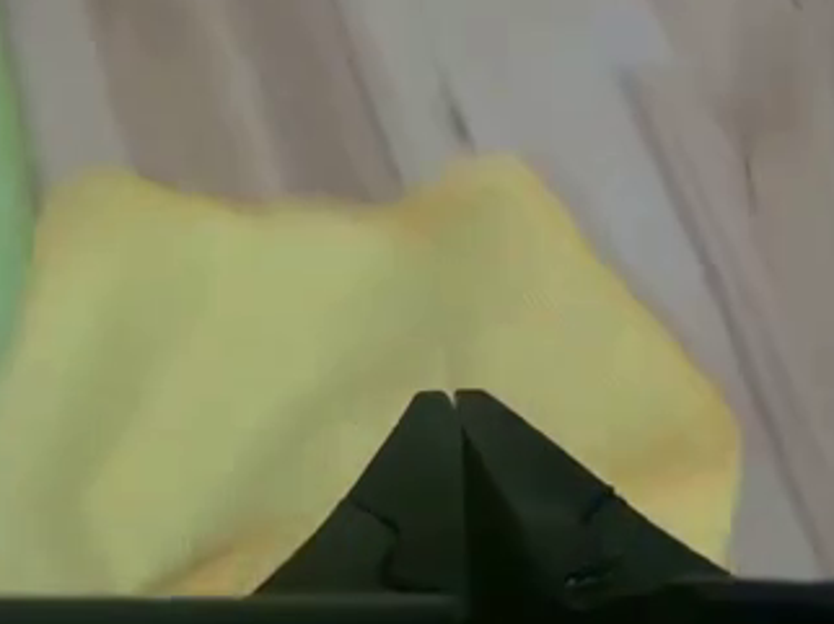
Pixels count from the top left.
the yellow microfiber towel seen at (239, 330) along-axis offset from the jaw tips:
13.3 cm
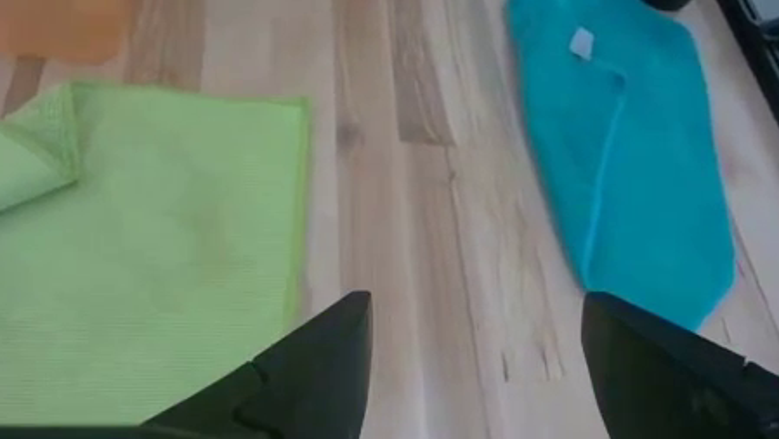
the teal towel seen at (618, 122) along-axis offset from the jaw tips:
34.4 cm
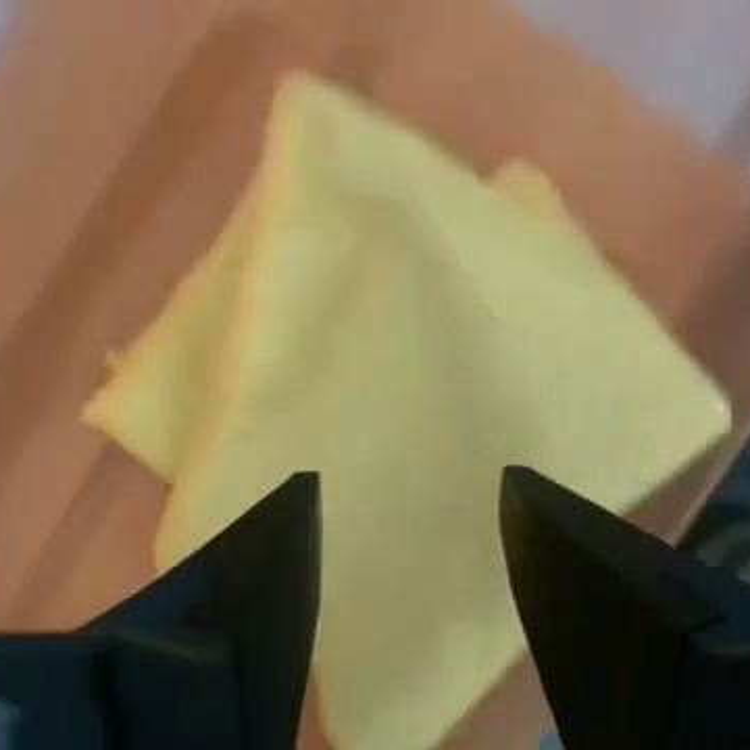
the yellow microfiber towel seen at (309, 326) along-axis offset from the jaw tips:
7.5 cm
